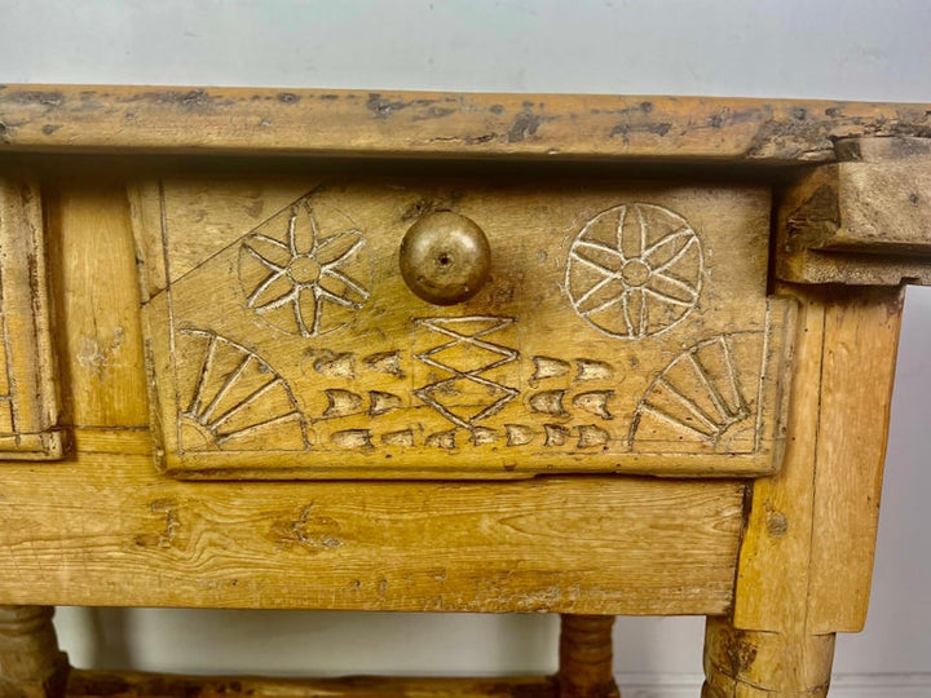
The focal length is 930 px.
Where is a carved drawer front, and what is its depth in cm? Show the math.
Pixel: (476, 369)
Opposite edges: (145, 317), (786, 338)
Size in the image = √((786 − 145)² + (338 − 317)²) = 641 px
Actual size ≈ 43.5 cm
Distance from the camera = focal length × actual size / size in the image = 930 × 43.5 / 641 = 63.1 cm
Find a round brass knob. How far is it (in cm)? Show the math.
Pixel: (445, 257)
Opposite edges: (436, 212), (455, 303)
Size in the image = √((455 − 436)² + (303 − 212)²) = 93 px
Actual size ≈ 5.6 cm
Distance from the camera = focal length × actual size / size in the image = 930 × 5.6 / 93 = 56.0 cm
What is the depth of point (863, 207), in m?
0.56
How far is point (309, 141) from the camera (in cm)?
56.2
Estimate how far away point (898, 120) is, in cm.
57.9
